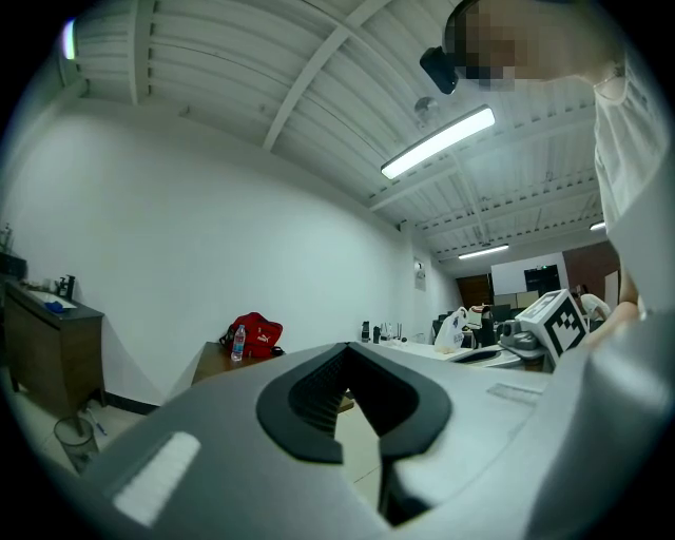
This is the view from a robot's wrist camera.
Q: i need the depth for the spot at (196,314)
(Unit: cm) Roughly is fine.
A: About 93cm.
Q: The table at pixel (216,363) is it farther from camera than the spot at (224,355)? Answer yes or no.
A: No.
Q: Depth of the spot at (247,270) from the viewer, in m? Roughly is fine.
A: About 1.23m.
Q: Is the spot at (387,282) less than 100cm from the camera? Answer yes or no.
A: No.
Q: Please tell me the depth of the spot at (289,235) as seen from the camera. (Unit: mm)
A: About 1527mm.
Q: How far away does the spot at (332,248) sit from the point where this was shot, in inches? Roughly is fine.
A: About 73in.
